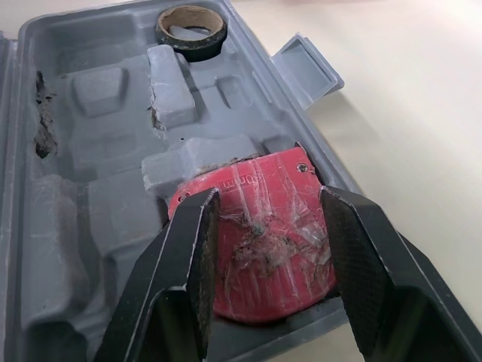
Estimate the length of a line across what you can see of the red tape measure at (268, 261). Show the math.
Physical size ≈ 5.6 cm
Edge pixels: (231, 165), (289, 315)
Size in pixels = √((289 - 231)² + (315 - 165)²) = 161 px
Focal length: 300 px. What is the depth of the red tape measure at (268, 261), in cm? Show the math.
Distance = focal length × physical size / size in pixels = 300 × 5.6 / 161 = 10.4 cm
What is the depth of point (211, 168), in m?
0.12
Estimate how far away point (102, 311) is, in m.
0.10
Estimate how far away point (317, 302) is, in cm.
9.1
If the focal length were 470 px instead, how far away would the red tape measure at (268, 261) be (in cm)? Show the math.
Distance = focal length × physical size / size in pixels = 470 × 5.6 / 161 = 16.3 cm
